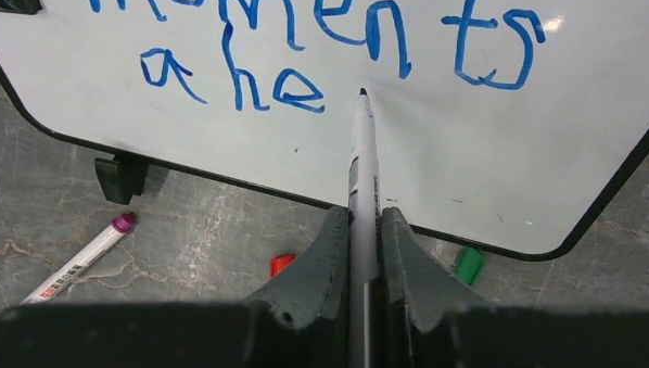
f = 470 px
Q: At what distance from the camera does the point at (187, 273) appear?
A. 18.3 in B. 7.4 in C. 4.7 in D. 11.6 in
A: D
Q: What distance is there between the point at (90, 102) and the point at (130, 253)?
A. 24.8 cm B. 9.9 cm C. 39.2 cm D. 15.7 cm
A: B
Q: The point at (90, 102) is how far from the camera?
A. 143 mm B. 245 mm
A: B
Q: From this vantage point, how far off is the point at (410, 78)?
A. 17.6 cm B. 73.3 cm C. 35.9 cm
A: A
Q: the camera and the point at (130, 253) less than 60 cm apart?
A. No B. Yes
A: B
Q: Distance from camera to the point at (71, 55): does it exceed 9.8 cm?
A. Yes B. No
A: A
